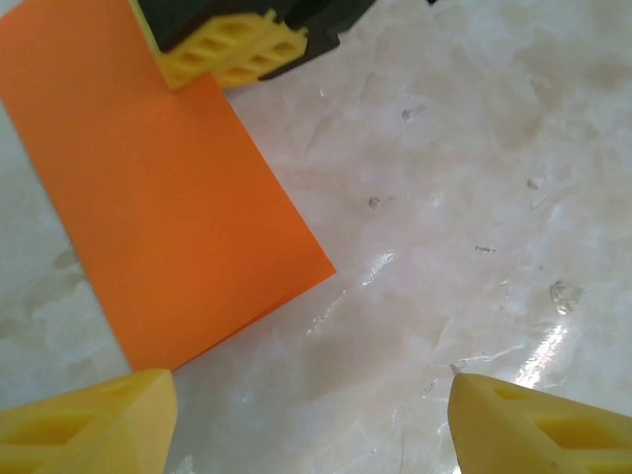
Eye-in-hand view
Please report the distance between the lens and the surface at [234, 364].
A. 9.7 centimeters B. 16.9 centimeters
B. 16.9 centimeters

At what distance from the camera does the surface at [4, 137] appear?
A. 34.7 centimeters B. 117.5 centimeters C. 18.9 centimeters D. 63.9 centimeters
C. 18.9 centimeters

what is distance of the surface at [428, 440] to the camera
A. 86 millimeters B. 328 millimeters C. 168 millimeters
C. 168 millimeters

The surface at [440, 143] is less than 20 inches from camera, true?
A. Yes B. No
A. Yes

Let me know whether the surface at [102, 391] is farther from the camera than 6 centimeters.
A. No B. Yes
B. Yes

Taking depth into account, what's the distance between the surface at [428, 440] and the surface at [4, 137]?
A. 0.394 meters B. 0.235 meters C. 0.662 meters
B. 0.235 meters

